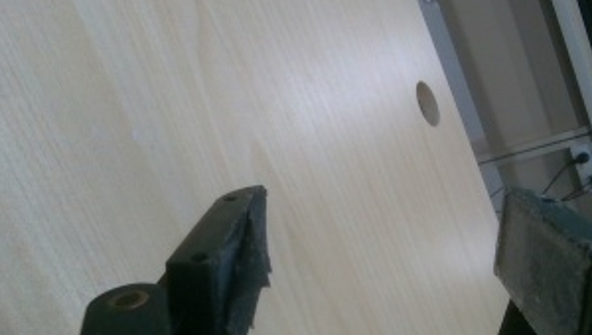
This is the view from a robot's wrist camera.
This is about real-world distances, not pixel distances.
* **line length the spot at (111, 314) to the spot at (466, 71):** 163.5 cm.
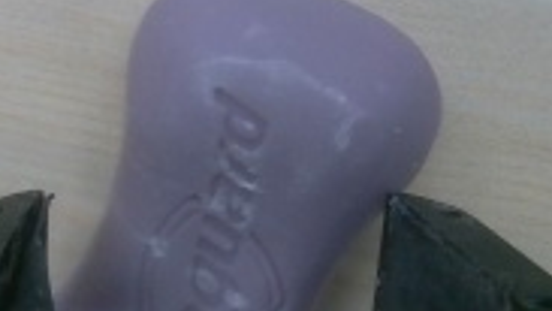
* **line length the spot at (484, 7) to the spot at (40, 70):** 8.6 cm.
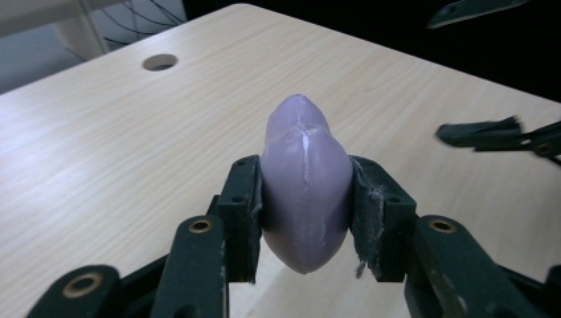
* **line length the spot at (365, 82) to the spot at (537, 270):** 26.8 cm.
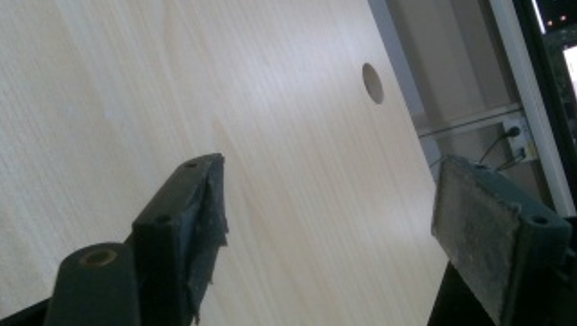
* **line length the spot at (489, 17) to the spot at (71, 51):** 147.2 cm.
